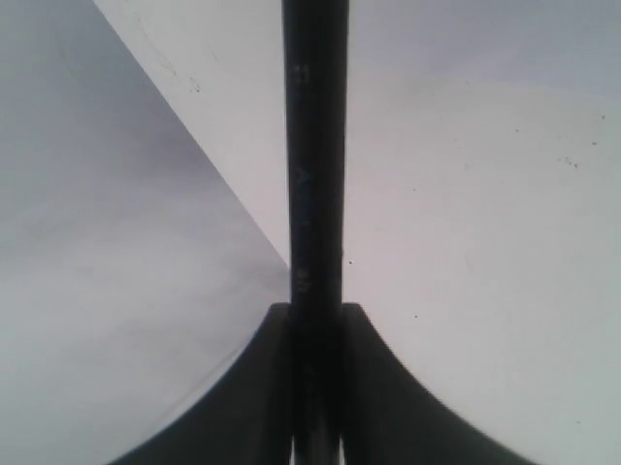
Q: Would you say pixel <599, 100> sits under 8 cm away from the camera?
A: no
Q: I'd like to know which is nearer the camera: pixel <380, 62> or pixel <310, 175>.
A: pixel <310, 175>
Q: How much distance separates the camera from pixel <128, 374> in centimetres?
A: approx. 32.9 cm
Q: Range to pixel <509, 333> in centimetres?
A: approx. 22.9 cm
Q: Distance of pixel <407, 246> from the lens in centimetres?
A: approx. 24.5 cm
Q: Checking: how far is pixel <149, 134> from my camera right now in centimetres?
A: approx. 36.7 cm
